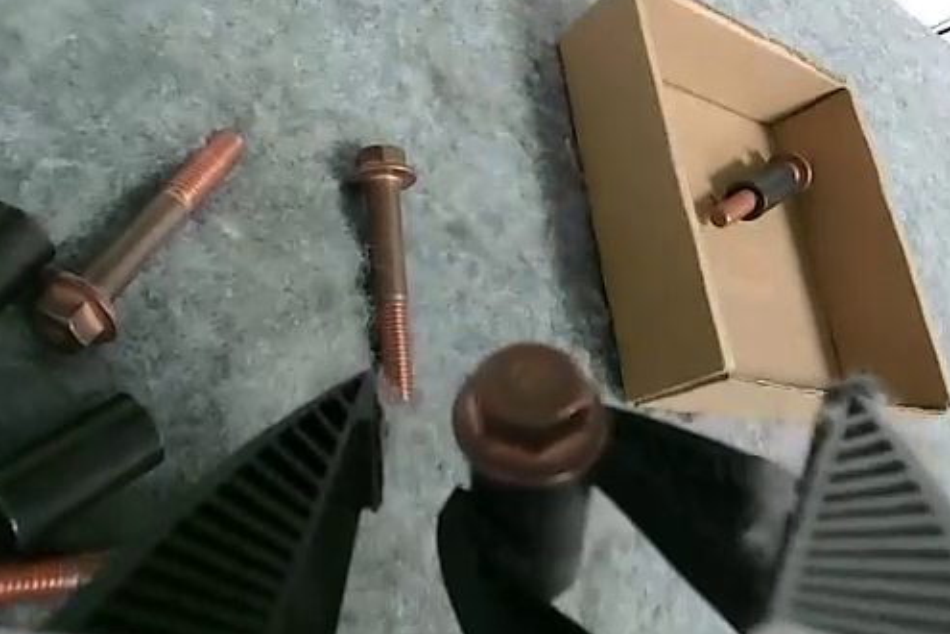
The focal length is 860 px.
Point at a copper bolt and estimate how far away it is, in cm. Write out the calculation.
Pixel: (384, 173)
Endpoints: (382, 373), (386, 146)
Size in the image = sqrt((386 - 382)^2 + (373 - 146)^2) = 227 px
True size: about 6.3 cm
Distance = focal length * true size / size in the image = 860 * 6.3 / 227 = 23.9 cm
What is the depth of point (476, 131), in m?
0.29
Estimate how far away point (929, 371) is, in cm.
33.2
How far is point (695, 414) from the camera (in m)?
0.30
